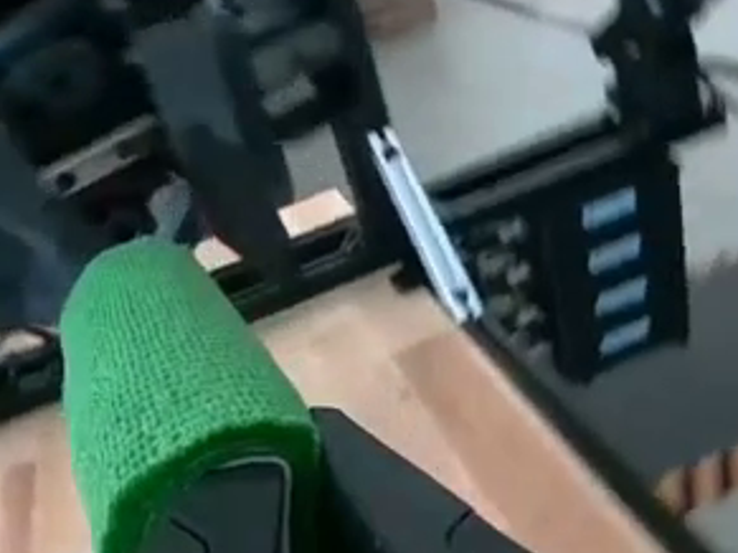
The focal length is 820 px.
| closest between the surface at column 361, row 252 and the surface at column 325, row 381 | The surface at column 325, row 381 |
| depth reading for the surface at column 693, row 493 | 1.351 m |
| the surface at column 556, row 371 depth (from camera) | 0.768 m |
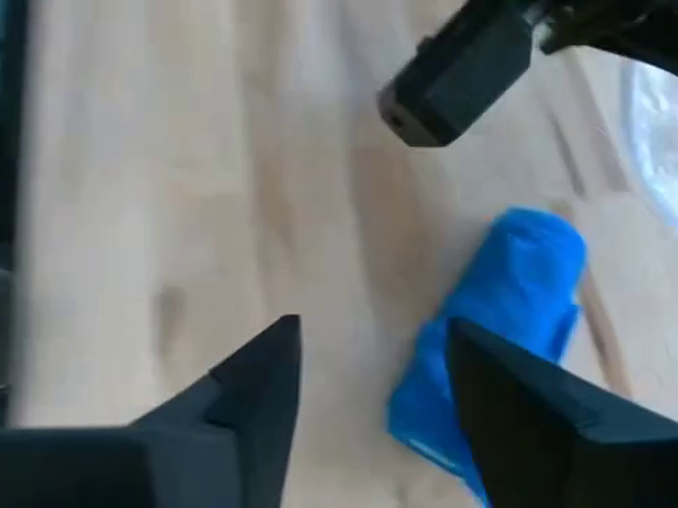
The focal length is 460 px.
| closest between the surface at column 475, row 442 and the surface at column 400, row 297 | The surface at column 475, row 442 |
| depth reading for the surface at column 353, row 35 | 0.234 m |
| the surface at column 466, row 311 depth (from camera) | 0.164 m |
